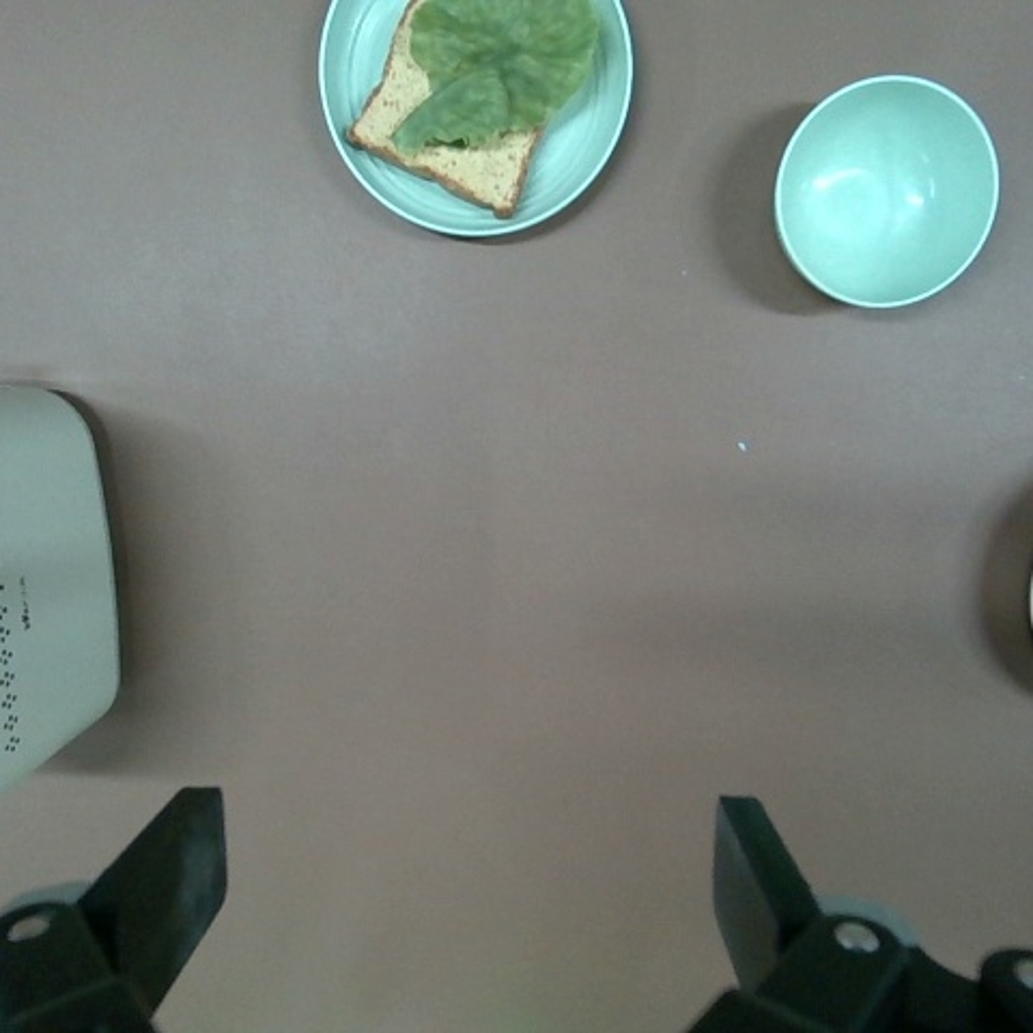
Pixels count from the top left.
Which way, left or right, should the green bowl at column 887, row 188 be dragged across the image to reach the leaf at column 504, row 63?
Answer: Left
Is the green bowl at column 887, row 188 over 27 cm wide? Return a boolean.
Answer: False
